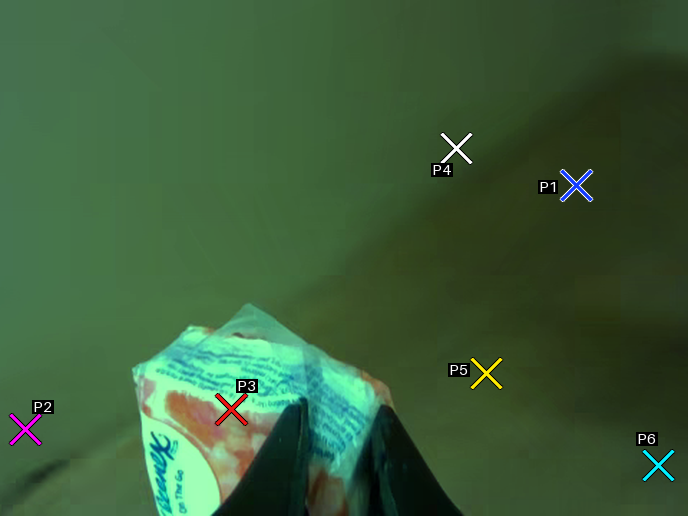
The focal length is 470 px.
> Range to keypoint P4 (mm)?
434
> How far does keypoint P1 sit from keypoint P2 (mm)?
476
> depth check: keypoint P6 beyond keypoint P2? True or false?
False.
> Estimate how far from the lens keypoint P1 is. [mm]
401
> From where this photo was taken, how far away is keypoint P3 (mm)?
103
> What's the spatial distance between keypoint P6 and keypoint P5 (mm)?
106
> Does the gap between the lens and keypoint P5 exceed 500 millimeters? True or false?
False.
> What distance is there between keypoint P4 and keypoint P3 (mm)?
380
